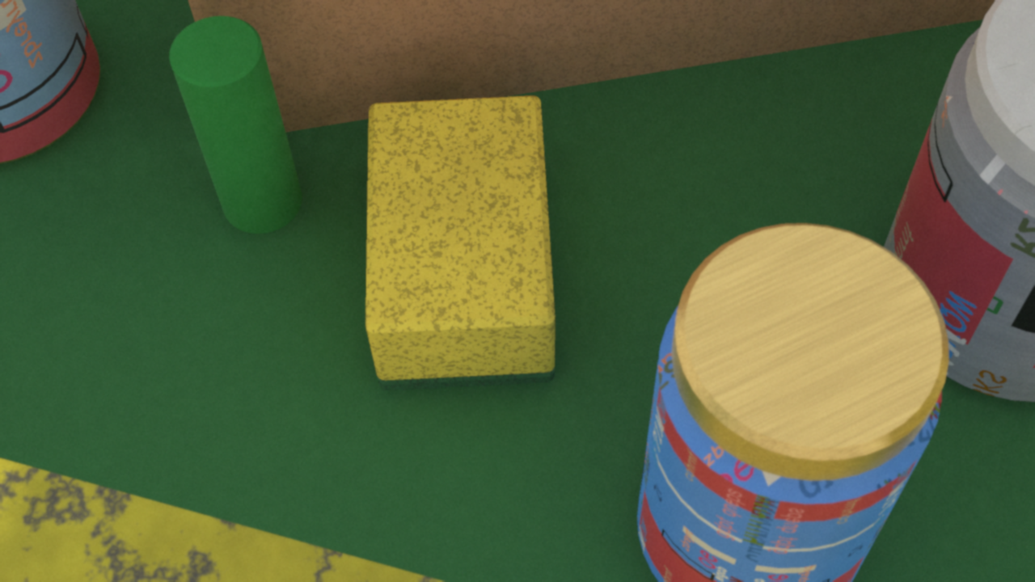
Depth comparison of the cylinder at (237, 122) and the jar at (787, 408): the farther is the cylinder.
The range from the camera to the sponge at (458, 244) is 43 cm.
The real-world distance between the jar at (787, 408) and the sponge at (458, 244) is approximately 15 cm.
